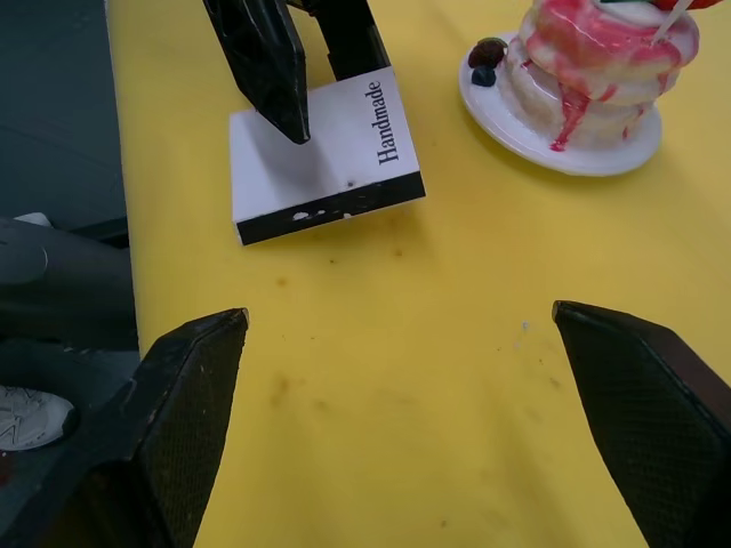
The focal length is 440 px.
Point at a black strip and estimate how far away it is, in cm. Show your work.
Location: (402, 188)
Edges: (240, 233), (421, 183)
Apparent size = sqrt((421 - 240)^2 + (233 - 183)^2) = 188 px
Actual size ≈ 8.2 cm
Depth = focal length * actual size / apparent size = 440 * 8.2 / 188 = 19.2 cm
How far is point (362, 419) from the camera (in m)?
0.170
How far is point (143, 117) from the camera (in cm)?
22.7
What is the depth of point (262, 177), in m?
0.198
